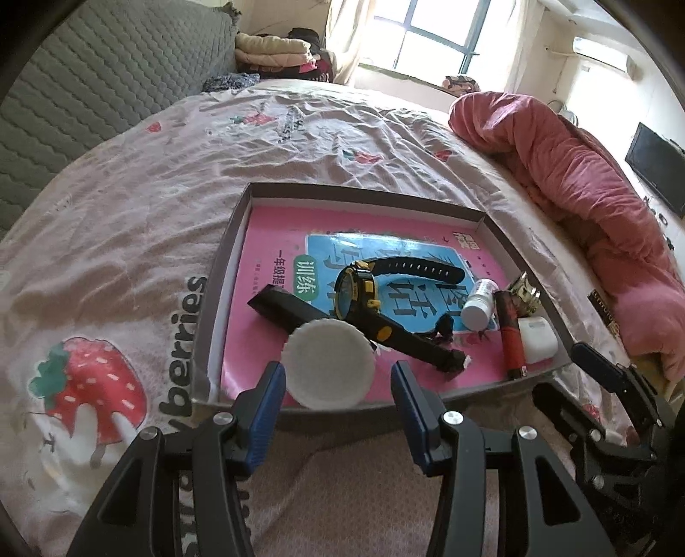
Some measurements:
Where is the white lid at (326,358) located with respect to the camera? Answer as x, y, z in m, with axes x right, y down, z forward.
(-0.006, 0.025, 0.111)
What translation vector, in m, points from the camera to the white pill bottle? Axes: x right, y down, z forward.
(0.110, 0.010, 0.191)
